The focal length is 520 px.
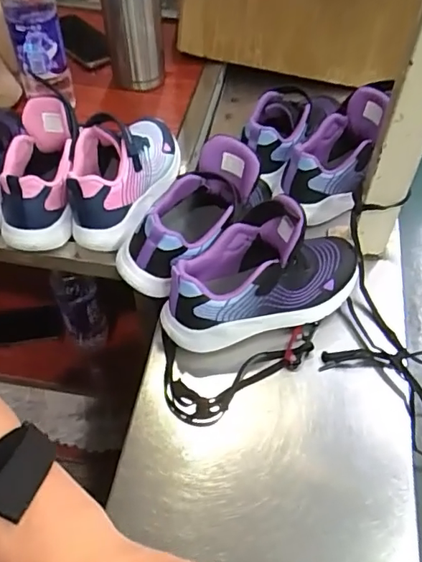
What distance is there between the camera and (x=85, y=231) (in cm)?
57.0

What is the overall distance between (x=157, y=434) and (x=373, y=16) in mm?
702

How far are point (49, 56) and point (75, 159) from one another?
0.206 metres

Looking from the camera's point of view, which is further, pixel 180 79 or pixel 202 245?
pixel 180 79

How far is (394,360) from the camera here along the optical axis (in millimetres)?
535

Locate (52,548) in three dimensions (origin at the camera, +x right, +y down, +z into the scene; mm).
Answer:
(-80, 134, 254)

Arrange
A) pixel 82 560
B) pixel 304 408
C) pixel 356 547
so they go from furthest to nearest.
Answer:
pixel 304 408 → pixel 356 547 → pixel 82 560

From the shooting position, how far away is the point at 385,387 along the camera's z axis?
523 mm

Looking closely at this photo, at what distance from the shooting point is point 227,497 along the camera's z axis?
0.445m

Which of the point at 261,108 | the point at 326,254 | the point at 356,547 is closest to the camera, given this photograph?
the point at 356,547

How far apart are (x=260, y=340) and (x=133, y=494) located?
0.677 ft

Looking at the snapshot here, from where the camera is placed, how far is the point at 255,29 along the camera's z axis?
32.14 inches

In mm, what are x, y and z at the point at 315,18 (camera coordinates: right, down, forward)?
(158, -392, 814)

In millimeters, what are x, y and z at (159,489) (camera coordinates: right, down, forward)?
(-45, 184, 447)

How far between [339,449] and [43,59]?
60.1 centimetres

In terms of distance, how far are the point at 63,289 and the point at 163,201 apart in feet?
1.110

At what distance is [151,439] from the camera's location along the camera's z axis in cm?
47.6

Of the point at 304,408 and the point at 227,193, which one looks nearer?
the point at 304,408

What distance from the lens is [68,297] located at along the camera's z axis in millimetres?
816

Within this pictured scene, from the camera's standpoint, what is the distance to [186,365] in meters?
0.552

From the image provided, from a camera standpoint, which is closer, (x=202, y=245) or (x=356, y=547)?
(x=356, y=547)

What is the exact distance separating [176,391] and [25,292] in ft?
1.829

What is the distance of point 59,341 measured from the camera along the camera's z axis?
2.937 feet
